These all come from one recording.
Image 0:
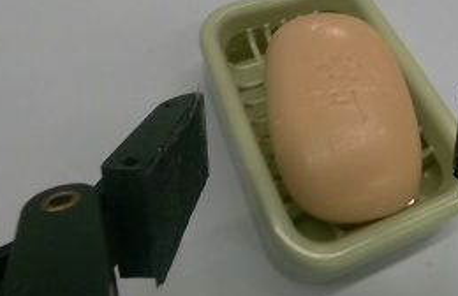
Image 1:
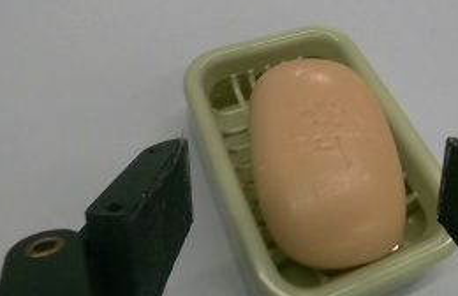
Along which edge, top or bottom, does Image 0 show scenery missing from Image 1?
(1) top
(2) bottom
2
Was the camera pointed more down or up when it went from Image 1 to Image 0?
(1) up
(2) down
2
